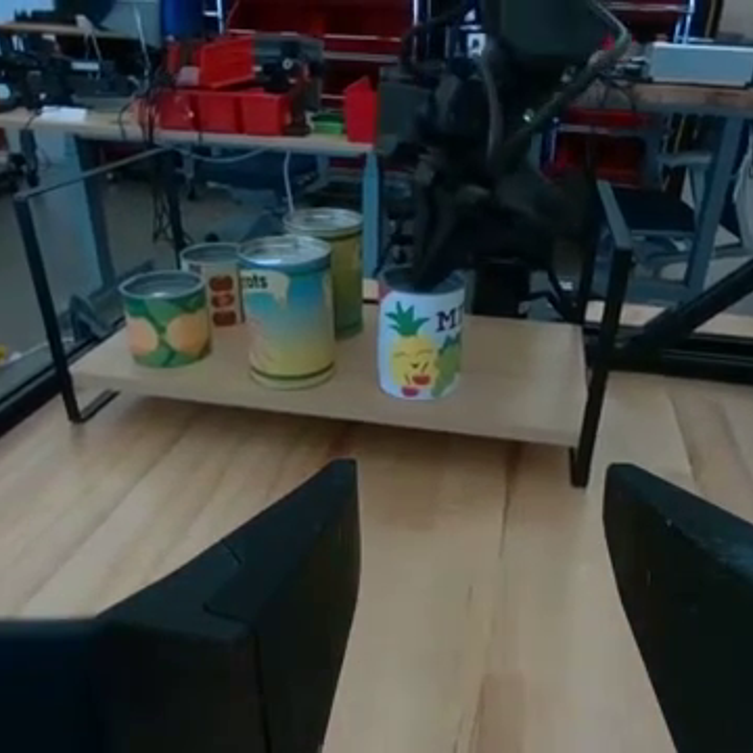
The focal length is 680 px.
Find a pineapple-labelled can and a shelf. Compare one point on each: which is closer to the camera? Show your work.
Pineapple-labelled can: pixel (421, 341), depth ~ 48.0 cm
Shelf: pixel (496, 388), depth ~ 52.9 cm
Depths: 48.0 < 52.9
Answer: pineapple-labelled can
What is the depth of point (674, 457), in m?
0.54
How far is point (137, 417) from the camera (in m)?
0.55
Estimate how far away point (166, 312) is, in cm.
51.7
